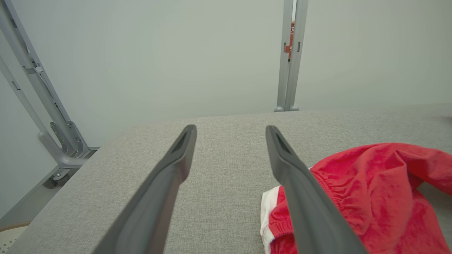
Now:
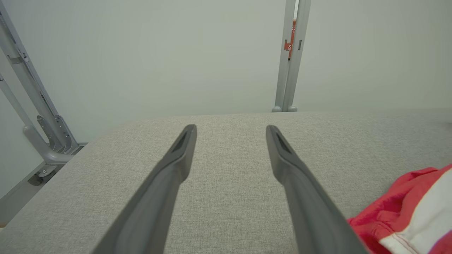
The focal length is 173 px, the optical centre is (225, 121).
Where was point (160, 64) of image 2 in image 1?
[166, 70]
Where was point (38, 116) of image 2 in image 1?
[51, 123]
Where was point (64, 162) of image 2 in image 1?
[77, 165]
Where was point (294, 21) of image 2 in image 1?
[293, 22]
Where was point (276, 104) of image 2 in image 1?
[278, 104]
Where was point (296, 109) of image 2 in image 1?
[297, 109]
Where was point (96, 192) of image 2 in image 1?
[115, 186]
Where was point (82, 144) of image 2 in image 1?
[94, 149]
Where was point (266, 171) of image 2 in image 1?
[266, 165]
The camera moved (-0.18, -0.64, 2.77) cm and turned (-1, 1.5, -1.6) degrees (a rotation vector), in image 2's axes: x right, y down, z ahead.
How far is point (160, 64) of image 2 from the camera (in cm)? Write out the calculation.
Match in image 1: (166, 70)
Lens distortion: small
Corrected for the turn = (166, 70) rotated by (1, -1.5, 1.6) degrees = (162, 64)
Parallax in x = 162 - 160 = 2 px, too small to triangulate
Estimated depth ≈ 64.0 cm
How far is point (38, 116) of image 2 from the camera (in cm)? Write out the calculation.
Match in image 1: (51, 123)
Lens distortion: too large to triangulate
Estimated depth ≈ 73.9 cm
